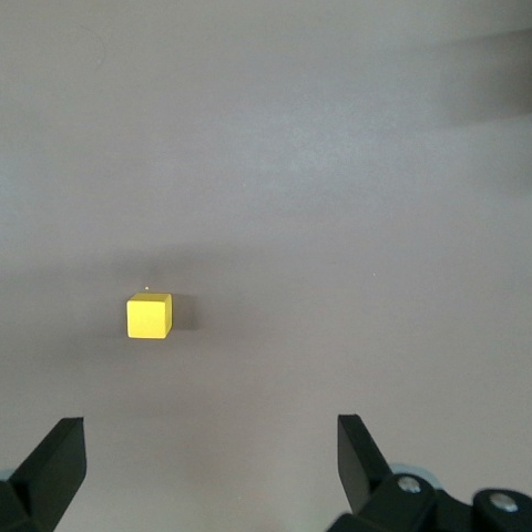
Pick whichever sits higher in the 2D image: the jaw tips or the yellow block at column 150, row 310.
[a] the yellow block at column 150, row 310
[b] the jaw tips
a
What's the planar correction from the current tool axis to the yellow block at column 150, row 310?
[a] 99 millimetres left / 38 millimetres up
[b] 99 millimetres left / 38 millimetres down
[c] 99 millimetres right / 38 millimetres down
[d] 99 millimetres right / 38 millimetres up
b
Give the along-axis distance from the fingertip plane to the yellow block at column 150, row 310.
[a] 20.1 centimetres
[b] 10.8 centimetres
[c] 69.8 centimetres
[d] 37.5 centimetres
d
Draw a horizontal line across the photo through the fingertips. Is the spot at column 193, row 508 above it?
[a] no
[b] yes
a
